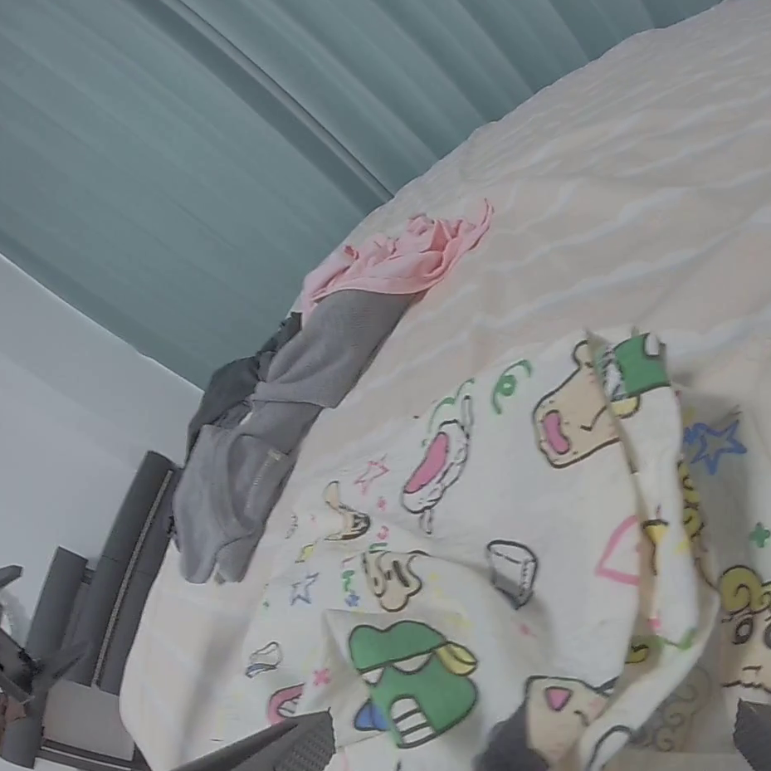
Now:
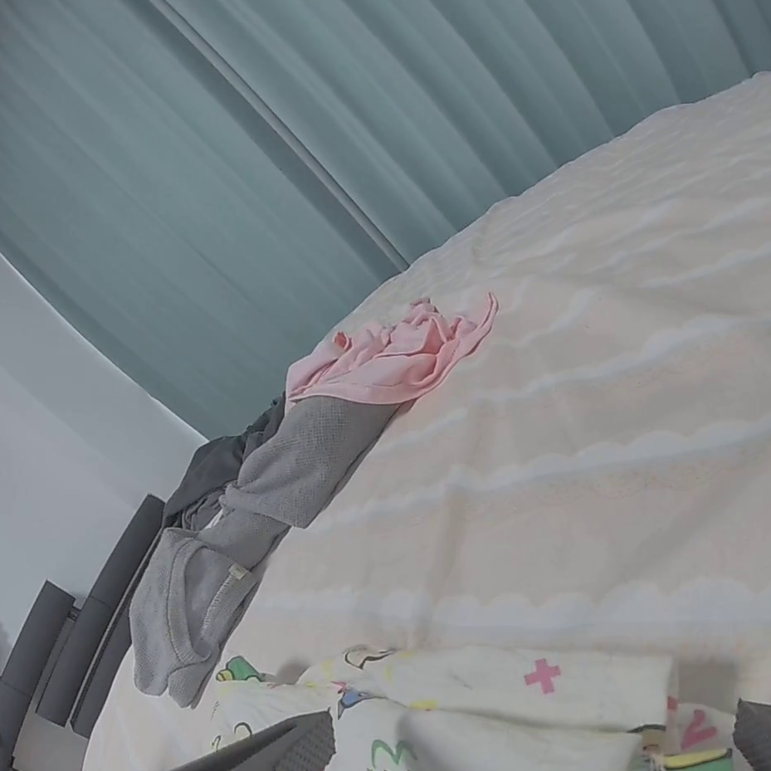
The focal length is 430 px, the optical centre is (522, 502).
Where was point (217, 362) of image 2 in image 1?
[206, 311]
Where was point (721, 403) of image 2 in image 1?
[675, 239]
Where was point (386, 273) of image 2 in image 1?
[371, 205]
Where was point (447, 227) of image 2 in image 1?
[429, 156]
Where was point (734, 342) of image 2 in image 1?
[685, 203]
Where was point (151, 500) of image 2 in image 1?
[152, 457]
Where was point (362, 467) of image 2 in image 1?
[385, 348]
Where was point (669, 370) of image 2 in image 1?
[638, 227]
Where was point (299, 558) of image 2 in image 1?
[333, 428]
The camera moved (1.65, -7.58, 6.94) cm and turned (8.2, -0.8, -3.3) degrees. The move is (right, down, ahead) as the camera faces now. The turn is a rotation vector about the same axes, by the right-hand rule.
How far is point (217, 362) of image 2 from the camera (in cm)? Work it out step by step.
In image 1: (206, 311)
Lens distortion: too large to triangulate
Depth by eye ≈ 168.6 cm
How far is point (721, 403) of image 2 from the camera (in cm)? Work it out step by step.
In image 1: (675, 239)
Lens distortion: too large to triangulate
Depth by eye ≈ 17.6 cm
